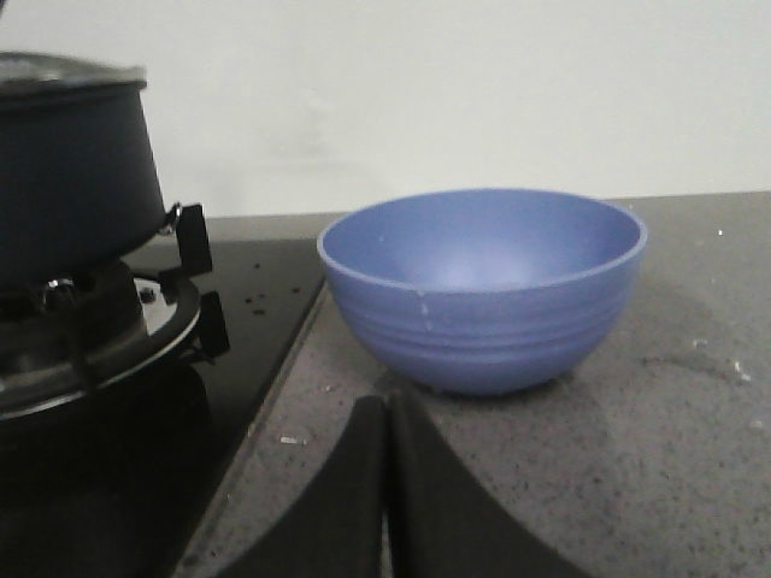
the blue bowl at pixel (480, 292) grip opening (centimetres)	12
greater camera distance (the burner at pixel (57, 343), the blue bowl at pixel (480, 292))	burner
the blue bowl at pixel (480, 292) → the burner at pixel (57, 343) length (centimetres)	22
